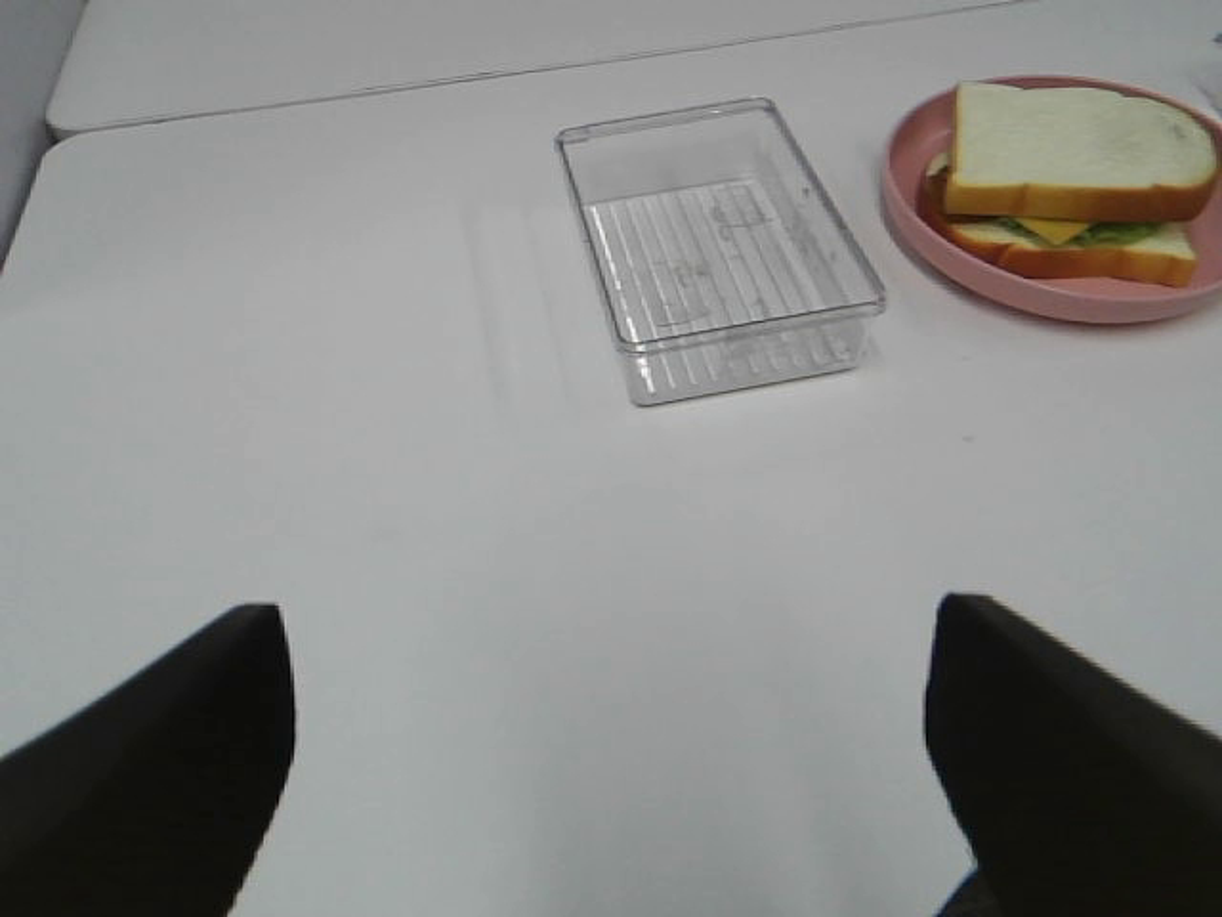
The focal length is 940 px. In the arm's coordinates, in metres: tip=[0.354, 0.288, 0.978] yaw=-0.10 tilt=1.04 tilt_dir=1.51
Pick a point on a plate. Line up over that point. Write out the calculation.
Plate: at (1100, 300)
Going straight down, the gripper lands: below the picture
Error right in the picture ≈ 0.241 m
Error up in the picture ≈ 0.295 m
Picture right, in the arm's axes = (cos(yaw), sin(yaw)) = (cos(-0.10), sin(-0.10)) = (0.995, -0.100)
Picture up, in the arm's axes = (-sin(yaw), cos(yaw)) = (0.100, 0.995)
Move = error right · picture right + error up · picture up = 0.241 · (0.995, -0.100) + 0.295 · (0.100, 0.995) = (0.269, 0.269) m
Target = tip + move = (0.354, 0.288) + (0.269, 0.269) = (0.623, 0.557) m
Length of the move = √(0.269² + 0.269²) = 0.380 m
Lined up already (within 0.02 m)? 0.380 ≥ 0.02, so no
